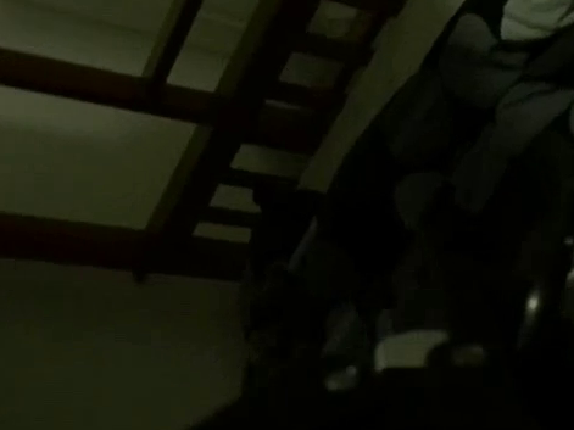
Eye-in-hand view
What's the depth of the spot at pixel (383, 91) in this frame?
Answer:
50.2 inches
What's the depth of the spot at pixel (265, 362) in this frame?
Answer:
54.5 inches
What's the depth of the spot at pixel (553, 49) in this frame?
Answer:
34.6 inches
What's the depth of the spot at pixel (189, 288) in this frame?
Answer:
64.7 inches
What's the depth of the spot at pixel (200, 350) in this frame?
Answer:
61.5 inches
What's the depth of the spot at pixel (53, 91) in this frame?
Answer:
52.0 inches
